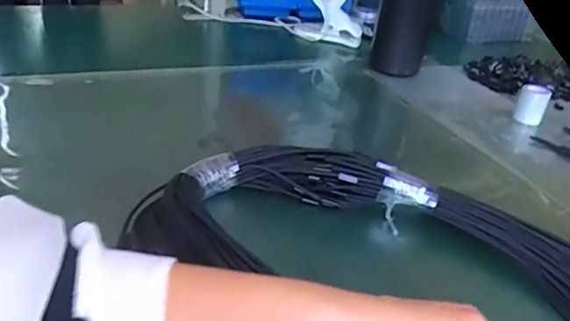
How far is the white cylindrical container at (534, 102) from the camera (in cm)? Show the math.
Edge pixels: (538, 85), (524, 124)
Actual size: about 6.4 cm
Size in the image = sqrt((538 - 524)^2 + (124 - 85)^2) = 41 px
Focal length: about 530 px
Distance = focal length * actual size / size in the image = 530 * 6.4 / 41 = 82.7 cm
